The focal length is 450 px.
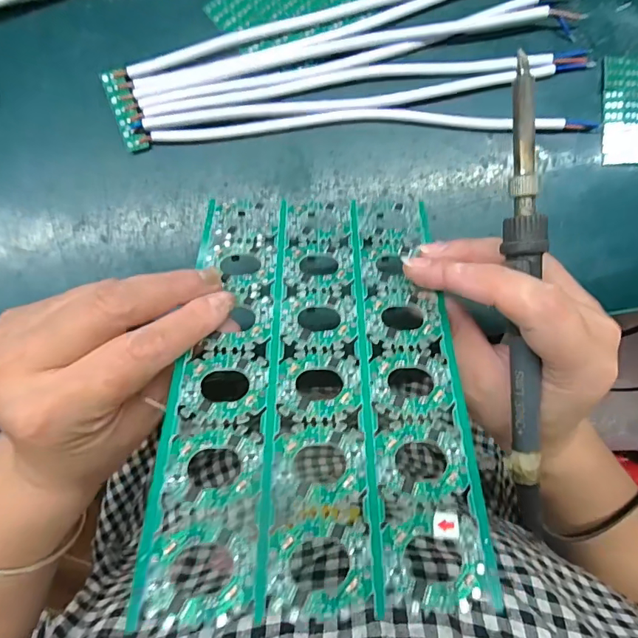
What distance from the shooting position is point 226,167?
0.298 m

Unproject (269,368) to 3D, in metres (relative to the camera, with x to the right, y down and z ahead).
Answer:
(-0.020, 0.022, 0.195)

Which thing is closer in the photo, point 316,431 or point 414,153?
point 316,431

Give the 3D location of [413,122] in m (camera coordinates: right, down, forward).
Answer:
(0.063, -0.128, 0.294)

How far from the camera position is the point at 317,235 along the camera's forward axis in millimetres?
243

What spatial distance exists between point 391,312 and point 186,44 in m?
0.223

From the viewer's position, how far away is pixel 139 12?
0.984 feet

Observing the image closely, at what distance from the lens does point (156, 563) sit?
15.3 centimetres

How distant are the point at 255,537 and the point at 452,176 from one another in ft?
0.801

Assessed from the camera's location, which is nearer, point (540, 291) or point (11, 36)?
point (540, 291)

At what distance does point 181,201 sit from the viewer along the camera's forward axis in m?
0.297

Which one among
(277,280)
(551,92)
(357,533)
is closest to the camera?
(357,533)

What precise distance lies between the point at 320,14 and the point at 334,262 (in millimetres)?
178

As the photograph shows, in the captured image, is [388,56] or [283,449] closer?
[283,449]

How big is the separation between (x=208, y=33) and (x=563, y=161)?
0.801 ft

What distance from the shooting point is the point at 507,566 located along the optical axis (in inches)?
7.45

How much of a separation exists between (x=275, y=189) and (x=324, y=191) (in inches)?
1.22

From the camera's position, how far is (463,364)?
0.698ft

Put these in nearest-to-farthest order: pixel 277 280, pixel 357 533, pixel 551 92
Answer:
1. pixel 357 533
2. pixel 277 280
3. pixel 551 92

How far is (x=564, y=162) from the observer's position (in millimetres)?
292

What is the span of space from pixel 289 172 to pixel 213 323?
137 mm

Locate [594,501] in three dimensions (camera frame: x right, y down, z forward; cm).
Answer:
(16.1, 10.6, 24.5)

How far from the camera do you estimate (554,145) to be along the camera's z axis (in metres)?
0.292
